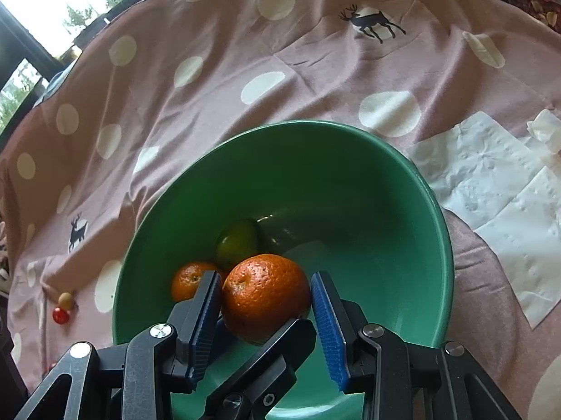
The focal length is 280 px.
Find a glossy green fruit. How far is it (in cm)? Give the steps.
Pixel: (237, 244)
Edges: (215, 257), (258, 230)
Size in the image = sqrt((258 - 215)^2 + (257 - 230)^2) = 51 px
Real size: about 3.9 cm
Depth = focal length * real size / size in the image = 280 * 3.9 / 51 = 21.4 cm
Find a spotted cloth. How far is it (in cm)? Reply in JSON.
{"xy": [245, 43], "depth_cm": 41.2}
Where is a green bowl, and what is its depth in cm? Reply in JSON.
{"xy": [336, 201], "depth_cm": 19.8}
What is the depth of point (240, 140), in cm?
19.6
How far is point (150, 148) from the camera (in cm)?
38.1
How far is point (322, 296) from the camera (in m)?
0.10
